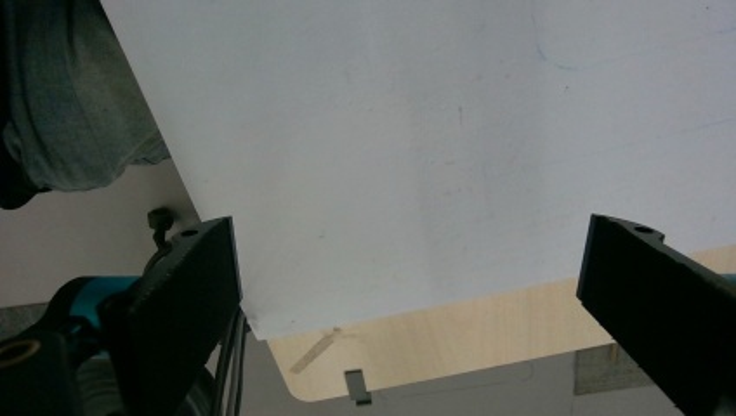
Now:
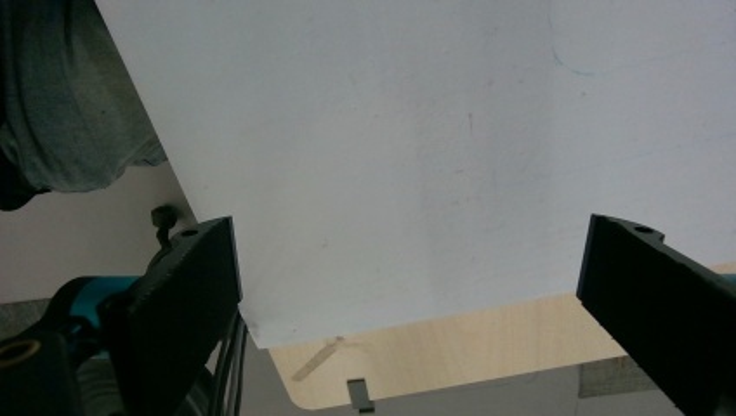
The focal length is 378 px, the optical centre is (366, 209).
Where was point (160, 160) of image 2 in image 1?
[160, 158]
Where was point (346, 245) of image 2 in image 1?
[342, 236]
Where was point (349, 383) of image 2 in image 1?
[347, 375]
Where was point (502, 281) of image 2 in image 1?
[494, 270]
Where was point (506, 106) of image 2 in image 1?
[493, 100]
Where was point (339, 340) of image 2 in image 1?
[336, 331]
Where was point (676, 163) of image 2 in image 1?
[656, 154]
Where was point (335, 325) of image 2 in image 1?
[333, 315]
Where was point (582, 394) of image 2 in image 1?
[577, 391]
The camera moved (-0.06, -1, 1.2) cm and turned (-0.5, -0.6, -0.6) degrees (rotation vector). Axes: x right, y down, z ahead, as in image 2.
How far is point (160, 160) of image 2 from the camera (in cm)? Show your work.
Same point in image 1: (160, 158)
Lens distortion: small
Without the rotation = (160, 158) rotated by (0.5, 0.6, 0.6) degrees = (165, 153)
Disparity in y = 153 − 160 = -7 px, too small to triangulate
Depth ≈ 42.8 cm
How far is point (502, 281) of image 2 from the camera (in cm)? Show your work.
Same point in image 1: (494, 270)
Lens distortion: small
Without the rotation = (494, 270) rotated by (0.5, 0.6, 0.6) degrees = (498, 268)
Disparity in y = 268 − 281 = -13 px
Pixels from centre = 268 − 209 = 59 px
Depth = (focal length × move down − pixels from centre × move ahead) / disparity = (378 × (-1) − 59 × 1.2) / (-13) = (-378 − 70.8) / (-13) = -448.8 / (-13) = 34.5 cm
